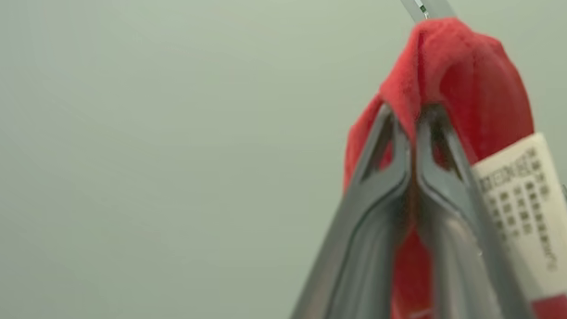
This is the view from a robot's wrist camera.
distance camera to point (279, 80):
62.4 cm
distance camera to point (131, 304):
53.2 cm
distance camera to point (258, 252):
57.5 cm
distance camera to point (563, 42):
79.2 cm
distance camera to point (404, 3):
70.7 cm
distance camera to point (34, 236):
52.1 cm
